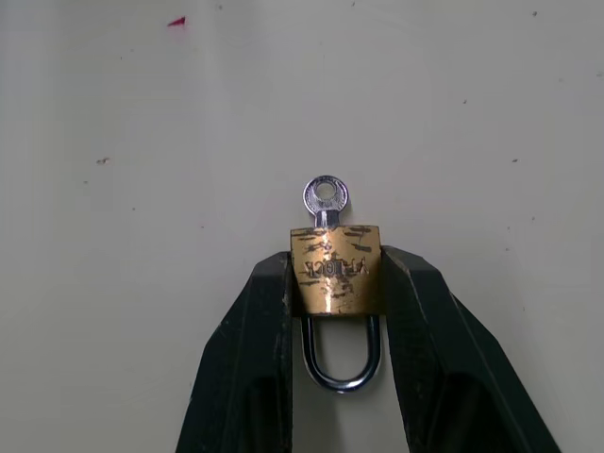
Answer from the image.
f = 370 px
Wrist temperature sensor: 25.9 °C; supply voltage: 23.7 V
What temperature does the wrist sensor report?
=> 25.9 °C
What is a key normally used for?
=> Opening a lock
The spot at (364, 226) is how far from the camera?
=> roughly 9.7 cm
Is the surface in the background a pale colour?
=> Yes, it's pale grey.
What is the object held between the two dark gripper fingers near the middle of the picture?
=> A brass padlock
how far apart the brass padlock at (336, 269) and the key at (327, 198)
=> roughly 2.5 cm
